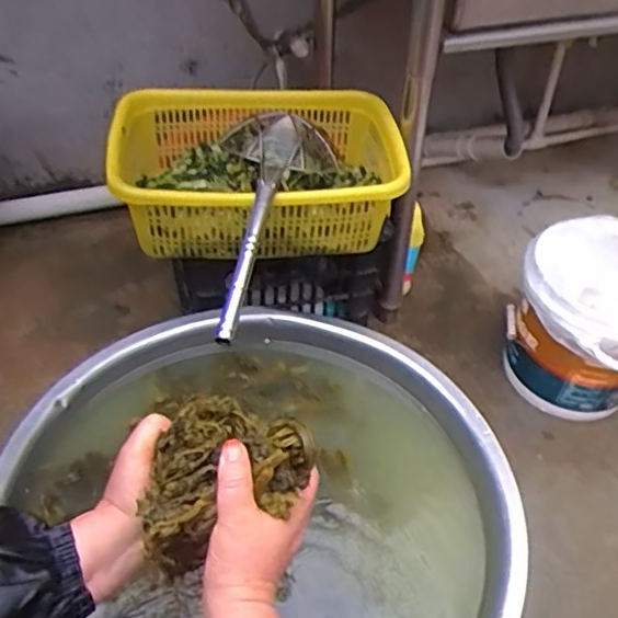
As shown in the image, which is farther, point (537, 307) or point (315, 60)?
point (315, 60)

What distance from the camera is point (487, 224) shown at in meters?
1.523

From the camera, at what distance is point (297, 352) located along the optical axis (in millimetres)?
1076

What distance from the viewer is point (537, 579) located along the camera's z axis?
0.934 meters

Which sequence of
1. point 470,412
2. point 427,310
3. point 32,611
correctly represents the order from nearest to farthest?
point 32,611 → point 470,412 → point 427,310

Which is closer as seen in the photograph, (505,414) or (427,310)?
(505,414)

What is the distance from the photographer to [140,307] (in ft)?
4.309

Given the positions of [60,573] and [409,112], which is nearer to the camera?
[60,573]

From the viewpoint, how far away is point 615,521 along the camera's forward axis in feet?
3.325

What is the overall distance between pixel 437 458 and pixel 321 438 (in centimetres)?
17.0

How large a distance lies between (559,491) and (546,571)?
0.477 feet

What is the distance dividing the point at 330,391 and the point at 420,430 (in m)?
0.146

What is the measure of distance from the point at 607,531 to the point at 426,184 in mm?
899

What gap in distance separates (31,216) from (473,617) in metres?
1.256

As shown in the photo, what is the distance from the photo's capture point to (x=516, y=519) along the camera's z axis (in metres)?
0.826

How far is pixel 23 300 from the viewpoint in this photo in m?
1.301

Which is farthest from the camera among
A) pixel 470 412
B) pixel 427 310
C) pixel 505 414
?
pixel 427 310

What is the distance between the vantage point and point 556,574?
37.09 inches

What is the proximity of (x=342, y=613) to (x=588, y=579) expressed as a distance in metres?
0.409

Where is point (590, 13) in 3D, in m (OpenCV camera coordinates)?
(0.435, -0.457, 1.012)

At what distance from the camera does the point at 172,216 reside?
92.3cm

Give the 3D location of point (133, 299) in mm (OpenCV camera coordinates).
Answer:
(-356, -19, 1323)

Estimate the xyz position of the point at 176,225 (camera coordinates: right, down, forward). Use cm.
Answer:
(-18.8, -11.9, 93.1)
